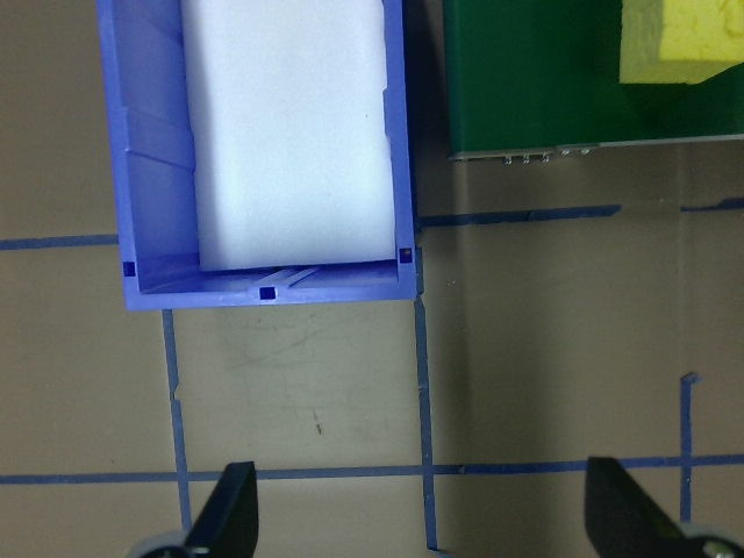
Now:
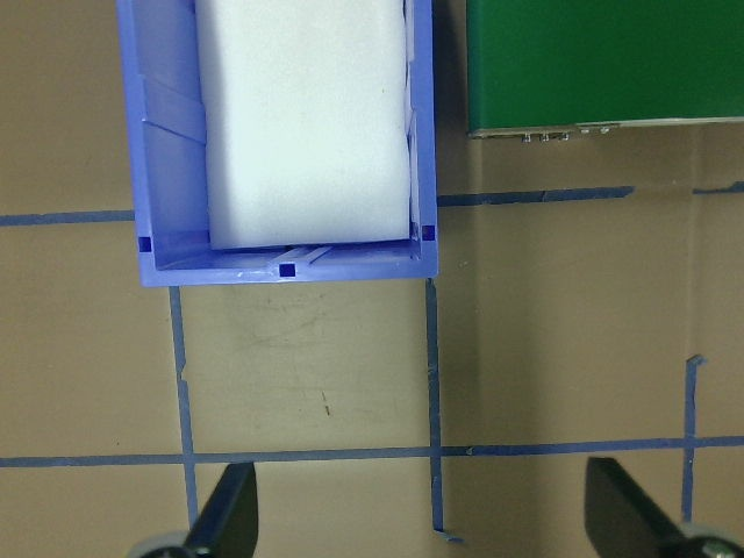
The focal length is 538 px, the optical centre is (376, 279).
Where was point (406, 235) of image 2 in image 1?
[392, 255]
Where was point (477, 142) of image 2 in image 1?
[461, 164]
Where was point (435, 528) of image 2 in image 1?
[429, 547]
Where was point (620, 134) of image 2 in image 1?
[603, 154]
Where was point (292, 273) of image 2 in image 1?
[272, 296]
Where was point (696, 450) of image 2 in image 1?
[694, 468]
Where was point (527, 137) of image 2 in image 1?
[507, 159]
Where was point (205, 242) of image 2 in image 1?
[193, 265]
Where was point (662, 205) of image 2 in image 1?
[649, 222]
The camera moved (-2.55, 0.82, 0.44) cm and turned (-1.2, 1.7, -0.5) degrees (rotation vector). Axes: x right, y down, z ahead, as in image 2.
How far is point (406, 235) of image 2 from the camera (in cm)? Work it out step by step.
Same point in image 1: (392, 255)
Lens distortion: small
With the camera's turn undone = (392, 255) rotated by (1.2, -1.7, 0.5) degrees = (376, 244)
Shift in x = 376 - 406 = -30 px
Pixels from centre = 376 - 376 = 0 px
Depth = (focal length × move right - pixels from centre × move ahead) / shift = (538 × (-2.55) - 0 × 0.44) / (-30) = (-1371.9 - 0) / (-30) = -1371.9 / (-30) = 45.7 cm
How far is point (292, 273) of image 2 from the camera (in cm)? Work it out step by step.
Same point in image 1: (272, 296)
Lens distortion: small
With the camera's turn undone = (272, 296) rotated by (1.2, -1.7, 0.5) degrees = (255, 284)
Shift in x = 255 - 292 = -37 px
Pixels from centre = 255 - 376 = -121 px
Depth = (focal length × move right - pixels from centre × move ahead) / shift = (538 × (-2.55) - (-121) × 0.44) / (-37) = (-1371.9 - (-53.24)) / (-37) = -1318.66 / (-37) = 35.6 cm
